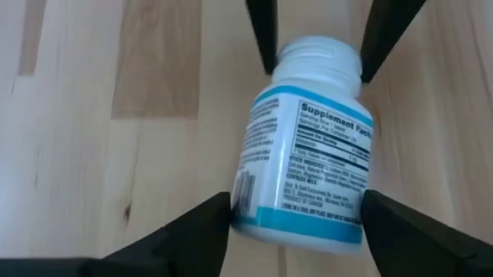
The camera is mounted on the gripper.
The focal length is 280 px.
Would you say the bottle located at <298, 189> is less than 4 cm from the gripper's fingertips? Yes.
